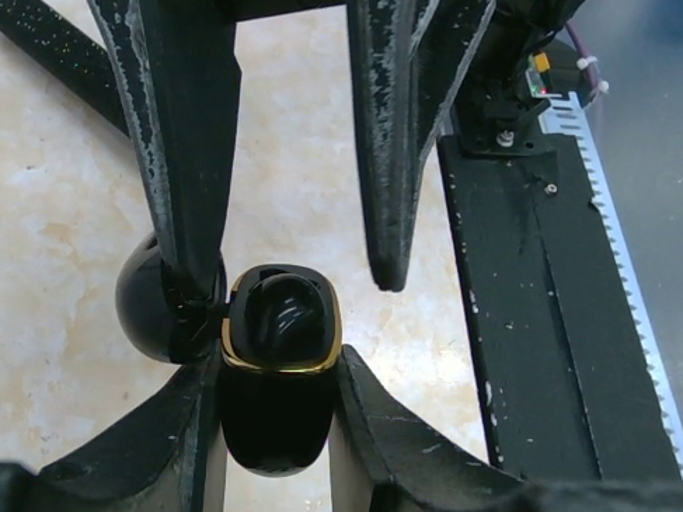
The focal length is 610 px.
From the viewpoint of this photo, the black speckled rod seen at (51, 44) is 0.42 m away.
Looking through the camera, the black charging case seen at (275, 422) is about 0.11 m away.
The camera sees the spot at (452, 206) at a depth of 0.47 m.
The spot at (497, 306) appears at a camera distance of 0.43 m.
